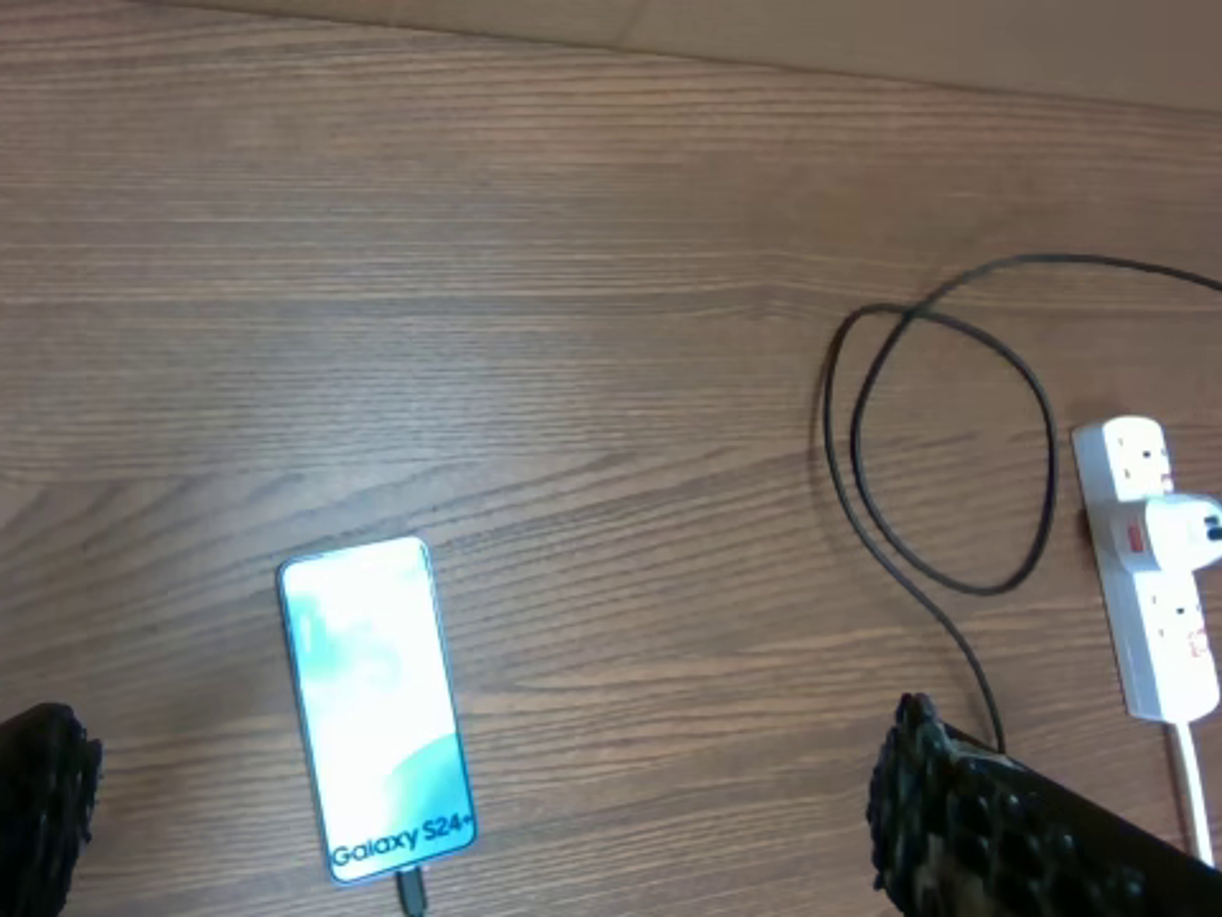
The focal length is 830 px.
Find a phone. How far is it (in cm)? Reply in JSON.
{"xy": [372, 701], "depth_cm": 41.1}
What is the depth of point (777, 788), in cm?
48.0
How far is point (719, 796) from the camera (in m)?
0.468
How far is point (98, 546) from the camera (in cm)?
39.2
